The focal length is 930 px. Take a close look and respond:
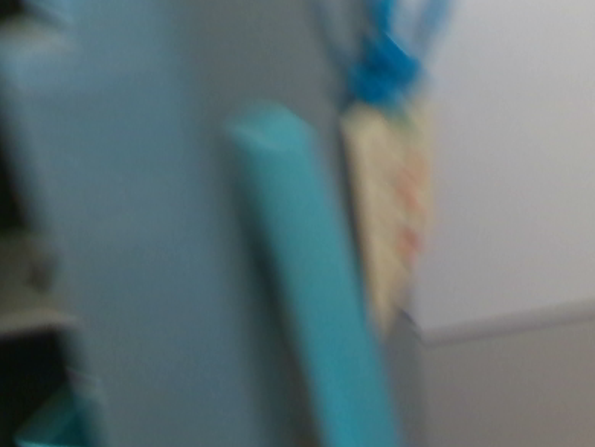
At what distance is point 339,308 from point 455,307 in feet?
1.328

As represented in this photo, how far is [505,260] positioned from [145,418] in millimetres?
406

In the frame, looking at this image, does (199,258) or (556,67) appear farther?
(556,67)

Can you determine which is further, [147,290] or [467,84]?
[467,84]

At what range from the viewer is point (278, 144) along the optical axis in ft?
0.611

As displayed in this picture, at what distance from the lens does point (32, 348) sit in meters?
0.392

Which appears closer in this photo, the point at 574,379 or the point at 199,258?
the point at 199,258

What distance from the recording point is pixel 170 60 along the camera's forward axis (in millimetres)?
169

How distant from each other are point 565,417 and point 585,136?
0.209m

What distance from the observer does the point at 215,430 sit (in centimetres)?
20.8

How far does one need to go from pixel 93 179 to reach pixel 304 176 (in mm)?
41

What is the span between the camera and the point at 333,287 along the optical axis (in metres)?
0.199

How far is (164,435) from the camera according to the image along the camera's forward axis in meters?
0.211

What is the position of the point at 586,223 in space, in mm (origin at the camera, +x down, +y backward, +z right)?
(0, -573, 180)

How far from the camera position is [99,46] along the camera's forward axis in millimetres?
168

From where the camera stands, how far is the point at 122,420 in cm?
21.0

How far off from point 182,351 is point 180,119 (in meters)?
0.053

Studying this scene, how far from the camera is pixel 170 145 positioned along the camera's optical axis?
0.176m

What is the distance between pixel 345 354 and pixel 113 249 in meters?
0.055

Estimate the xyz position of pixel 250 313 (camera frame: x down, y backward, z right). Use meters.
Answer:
(0.019, -0.198, -0.010)

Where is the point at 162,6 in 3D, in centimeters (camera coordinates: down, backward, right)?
(-3.8, -16.5, -2.3)
